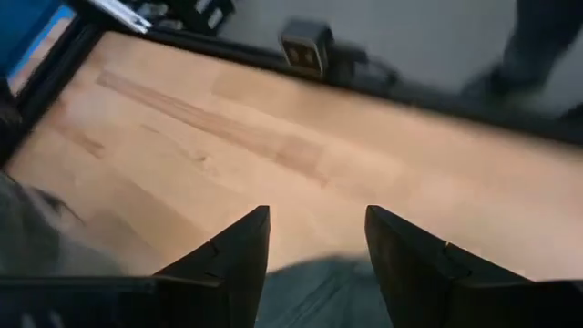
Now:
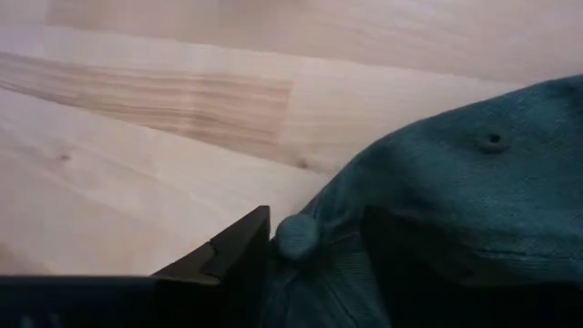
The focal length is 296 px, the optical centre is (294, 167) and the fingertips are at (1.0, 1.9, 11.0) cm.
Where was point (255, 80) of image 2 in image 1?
[309, 142]
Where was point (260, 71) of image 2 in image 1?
[312, 139]
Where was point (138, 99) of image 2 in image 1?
[250, 140]
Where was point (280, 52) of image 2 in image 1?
[323, 134]
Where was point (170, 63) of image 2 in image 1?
[271, 128]
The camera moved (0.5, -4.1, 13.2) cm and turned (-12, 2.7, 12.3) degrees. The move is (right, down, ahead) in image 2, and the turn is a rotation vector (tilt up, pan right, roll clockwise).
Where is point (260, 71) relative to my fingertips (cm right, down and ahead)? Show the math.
In image 1: (312, 139)
Lens distortion: small
Without the rotation = (312, 139) rotated by (12, -2.7, -12.3) degrees = (285, 73)
Shift in x = 285 − 260 = 25 px
Pixels from centre = 285 − 294 = -9 px
Depth = (focal length × move right − pixels from centre × move ahead) / shift = (296 × 0.5 − (-9) × 13.2) / 25 = (148 − (-118.8)) / 25 = 266.8 / 25 = 10.7 cm
Right of the camera = (x − centre x) × depth / focal length = (260 − 294) × 10.7 / 296 = -1.2 cm
Down from the camera = (y − centre y) × depth / focal length = (71 − 167) × 10.7 / 296 = -3.5 cm
From the fingertips = (right, down, depth) − fingertips = (-1.2, -3.5, 10.7) − (1.0, 1.9, 11.0) = (-2.2, -5.4, -0.3) cm
Would closing now pinch that exact spot? no
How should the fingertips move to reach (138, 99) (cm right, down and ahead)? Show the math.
In image 1: (250, 140)
Lens distortion: small
Without the rotation = (250, 140) rotated by (12, -2.7, -12.3) degrees = (222, 88)
Shift in x = 222 − 138 = 84 px
Pixels from centre = 222 − 294 = -72 px
Depth = (focal length × move right − pixels from centre × move ahead) / shift = (296 × 0.5 − (-72) × 13.2) / 84 = (148 − (-950.4)) / 84 = 1098.4 / 84 = 13.1 cm
Right of the camera = (x − centre x) × depth / focal length = (138 − 294) × 13.1 / 296 = -6.9 cm
Down from the camera = (y − centre y) × depth / focal length = (99 − 167) × 13.1 / 296 = -3.0 cm
From the fingertips = (right, down, depth) − fingertips = (-6.9, -3.0, 13.1) − (1.0, 1.9, 11.0) = (-7.9, -4.9, 2.1) cm
Would closing now pinch that exact spot? no
